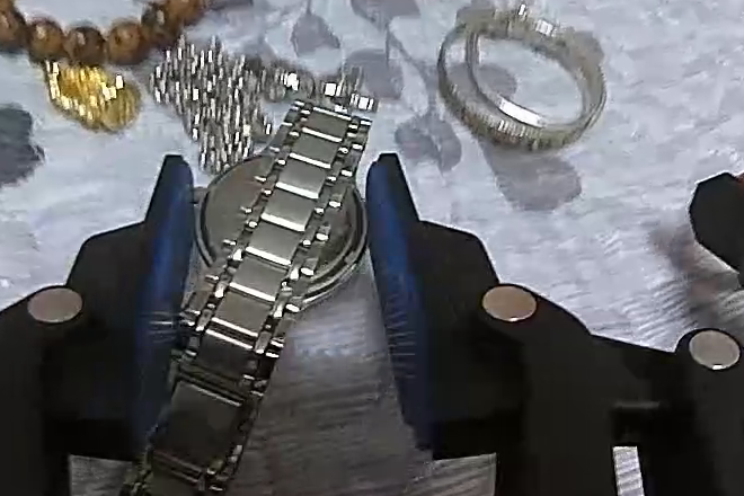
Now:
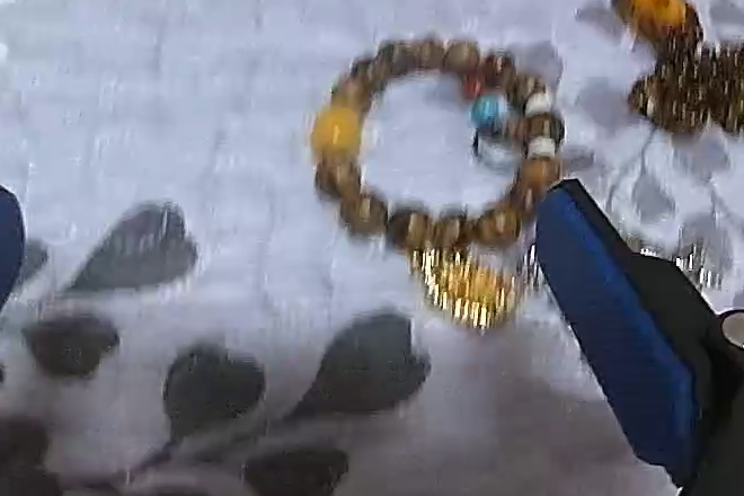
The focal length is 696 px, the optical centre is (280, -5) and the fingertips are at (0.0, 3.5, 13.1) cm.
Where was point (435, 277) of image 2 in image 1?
[59, 81]
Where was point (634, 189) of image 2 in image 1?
[294, 28]
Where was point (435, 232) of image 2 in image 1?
[65, 44]
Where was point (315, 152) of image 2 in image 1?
out of view
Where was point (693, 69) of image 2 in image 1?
out of view
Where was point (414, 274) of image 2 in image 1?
[44, 80]
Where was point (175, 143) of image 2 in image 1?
out of view
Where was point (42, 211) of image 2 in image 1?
out of view
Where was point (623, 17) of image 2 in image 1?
out of view
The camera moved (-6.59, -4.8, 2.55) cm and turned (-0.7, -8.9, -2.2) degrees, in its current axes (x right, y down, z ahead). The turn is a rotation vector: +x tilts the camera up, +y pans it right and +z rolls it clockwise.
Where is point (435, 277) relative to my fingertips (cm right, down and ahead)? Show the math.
Same point in image 1: (59, 81)
Lens distortion: too large to triangulate
Estimated depth ≈ 14.9 cm
Right of the camera ≈ 3.6 cm
Down from the camera ≈ 6.5 cm
From the fingertips = (right, down, depth) − fingertips = (3.6, 6.5, 14.9) − (0.0, 3.5, 13.1) = (3.6, 3.0, 1.8) cm
If I closed now, would that point be between the fingertips? no
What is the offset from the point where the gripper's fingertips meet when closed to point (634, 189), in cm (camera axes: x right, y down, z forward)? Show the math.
Same point in image 1: (294, 28)
Lens distortion: too large to triangulate
Estimated depth ≈ 17.5 cm
Right of the camera ≈ 10.1 cm
Down from the camera ≈ 5.6 cm
From the fingertips = (right, down, depth) − fingertips = (10.1, 5.6, 17.5) − (0.0, 3.5, 13.1) = (10.1, 2.1, 4.4) cm
If I closed now, would that point be between the fingertips? no
